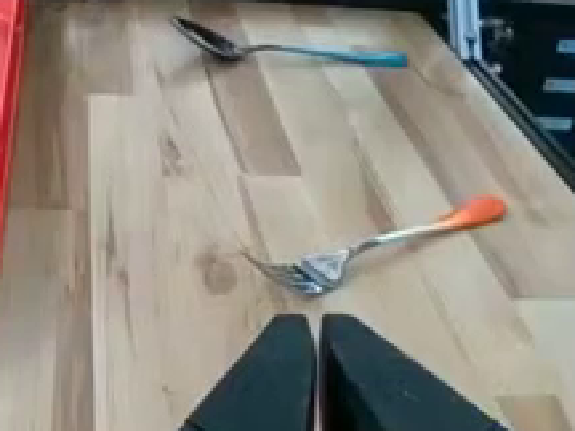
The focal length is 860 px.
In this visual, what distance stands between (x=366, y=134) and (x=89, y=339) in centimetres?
28.2

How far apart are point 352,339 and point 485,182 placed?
494 mm

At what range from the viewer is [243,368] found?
89 mm

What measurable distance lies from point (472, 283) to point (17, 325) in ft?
0.79

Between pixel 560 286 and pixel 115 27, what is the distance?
412mm

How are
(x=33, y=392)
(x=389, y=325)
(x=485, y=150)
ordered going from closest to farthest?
(x=33, y=392) < (x=389, y=325) < (x=485, y=150)

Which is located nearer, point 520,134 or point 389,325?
point 389,325

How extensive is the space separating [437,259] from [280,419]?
425 millimetres

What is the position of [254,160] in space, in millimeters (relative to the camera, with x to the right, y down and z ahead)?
(-22, -35, 554)

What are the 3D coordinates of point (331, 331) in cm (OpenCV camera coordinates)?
(0.5, 1.4, 10.4)

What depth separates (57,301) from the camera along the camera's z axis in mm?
411

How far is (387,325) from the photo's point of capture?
1.425 ft

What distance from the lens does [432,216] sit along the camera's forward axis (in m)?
0.53

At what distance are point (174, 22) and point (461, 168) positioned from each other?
0.29 m

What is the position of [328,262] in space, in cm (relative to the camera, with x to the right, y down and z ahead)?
(2.2, 2.5, 46.9)

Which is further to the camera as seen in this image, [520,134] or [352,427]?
[520,134]

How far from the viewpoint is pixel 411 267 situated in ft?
1.58

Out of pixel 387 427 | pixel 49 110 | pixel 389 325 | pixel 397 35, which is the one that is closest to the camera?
pixel 387 427

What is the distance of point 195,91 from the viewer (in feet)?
2.05

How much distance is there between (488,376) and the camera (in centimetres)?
41.5

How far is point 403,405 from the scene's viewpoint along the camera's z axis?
0.261 feet

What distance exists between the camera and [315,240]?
489 millimetres

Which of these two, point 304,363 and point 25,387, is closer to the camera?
point 304,363
